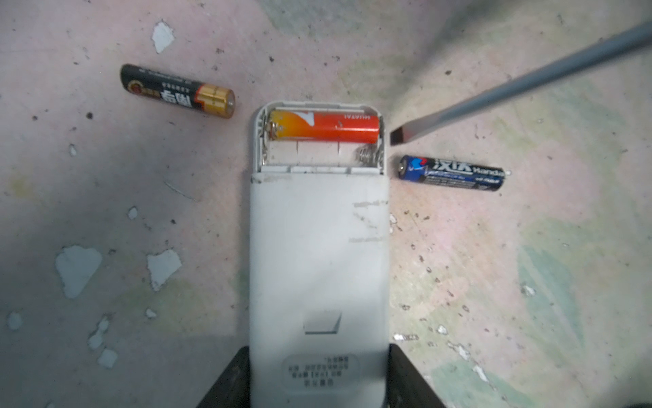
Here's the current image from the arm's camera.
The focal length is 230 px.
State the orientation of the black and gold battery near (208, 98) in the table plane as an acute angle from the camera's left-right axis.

12 deg

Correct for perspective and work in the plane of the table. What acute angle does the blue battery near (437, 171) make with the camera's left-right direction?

5 deg

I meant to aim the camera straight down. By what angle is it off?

8 deg

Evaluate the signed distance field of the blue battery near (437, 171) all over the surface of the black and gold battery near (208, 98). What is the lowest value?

73 mm

